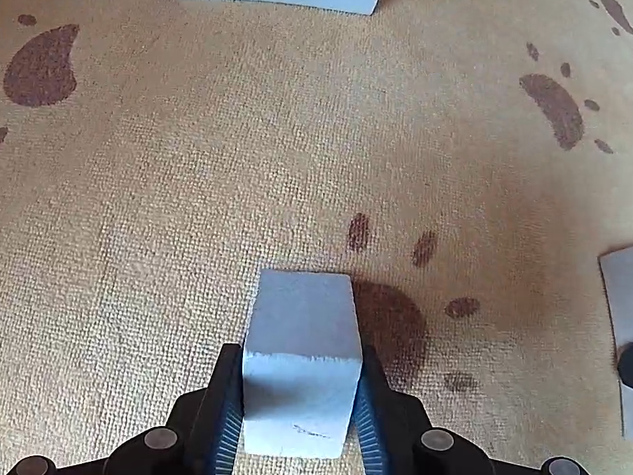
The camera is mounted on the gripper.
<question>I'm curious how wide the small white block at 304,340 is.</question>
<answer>0.029 metres.</answer>
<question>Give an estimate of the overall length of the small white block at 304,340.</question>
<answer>0.056 metres.</answer>
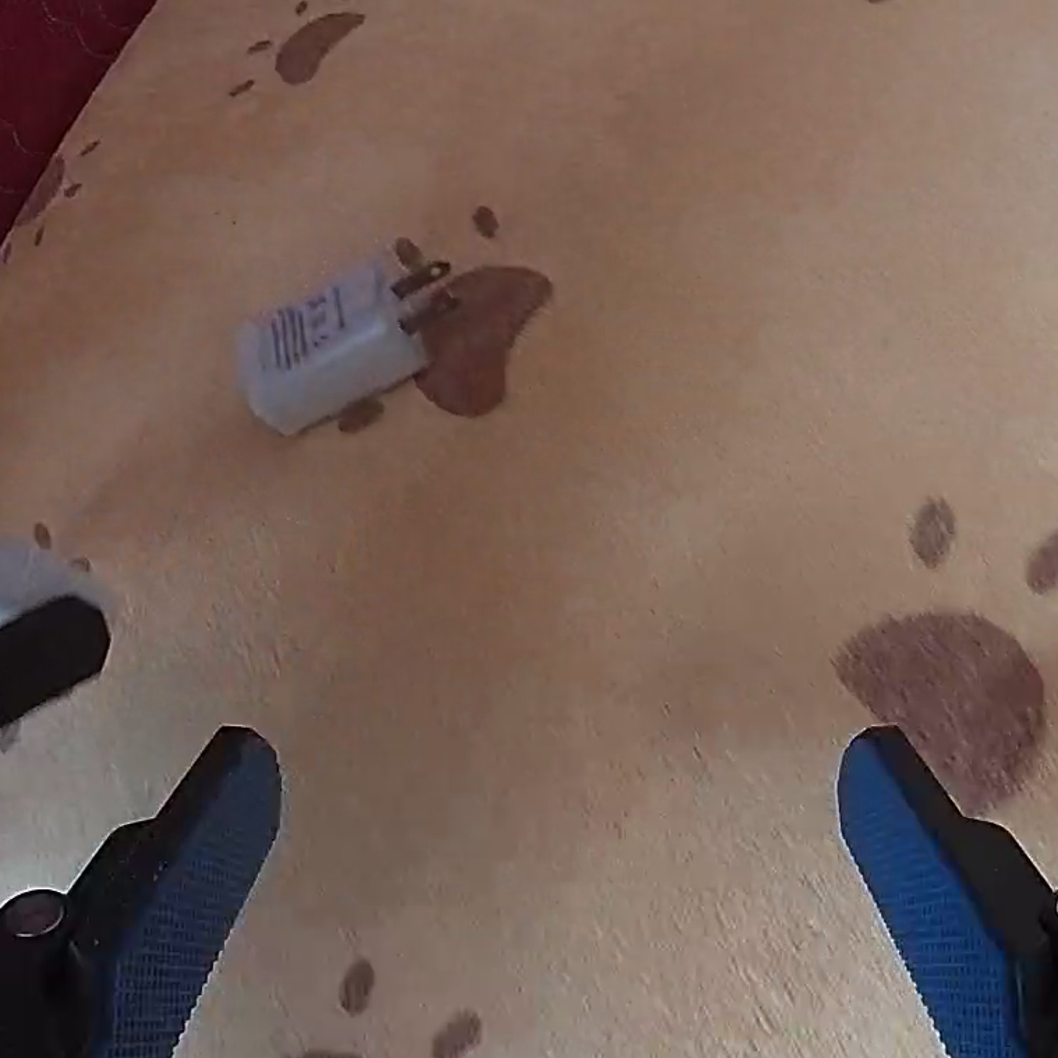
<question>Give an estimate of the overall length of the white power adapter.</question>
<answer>0.056 metres.</answer>
